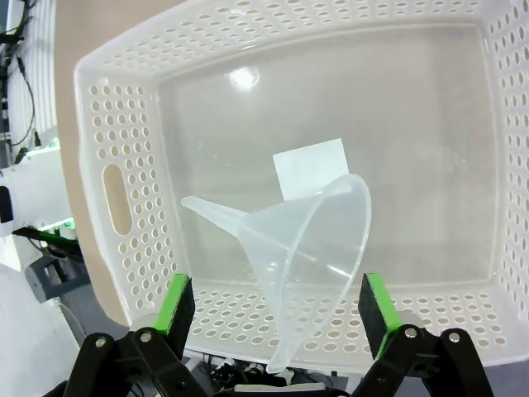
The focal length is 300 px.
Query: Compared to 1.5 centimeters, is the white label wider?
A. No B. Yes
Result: B
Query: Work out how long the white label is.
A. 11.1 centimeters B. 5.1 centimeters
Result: B
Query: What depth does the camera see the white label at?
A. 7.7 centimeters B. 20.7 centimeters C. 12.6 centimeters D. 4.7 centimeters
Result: B
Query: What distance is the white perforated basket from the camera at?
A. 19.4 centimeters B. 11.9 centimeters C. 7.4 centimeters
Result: A
